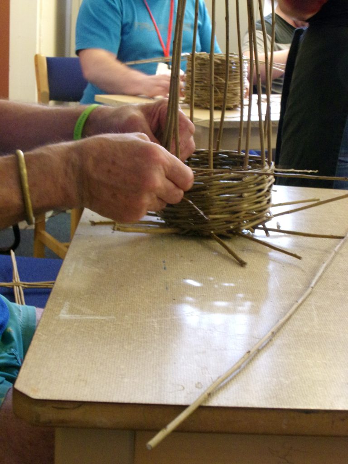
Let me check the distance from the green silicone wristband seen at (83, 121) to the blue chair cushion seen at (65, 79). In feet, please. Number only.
4.4
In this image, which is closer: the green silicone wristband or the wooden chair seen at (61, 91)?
green silicone wristband
